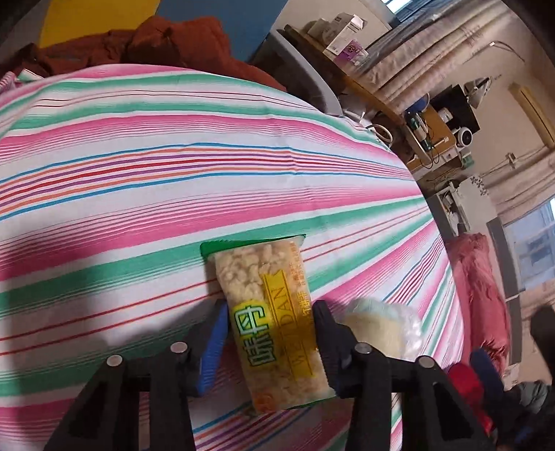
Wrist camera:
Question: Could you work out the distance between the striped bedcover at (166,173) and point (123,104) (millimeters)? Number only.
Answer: 85

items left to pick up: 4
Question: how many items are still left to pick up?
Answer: there are 4 items left to pick up.

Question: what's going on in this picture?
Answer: a dark gripper is reaching toward an orange and yellow packet on a striped bedcover, with a cluttered room in the background.

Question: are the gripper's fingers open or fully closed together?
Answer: open, with a gap between them

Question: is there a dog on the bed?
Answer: no, there's no dog

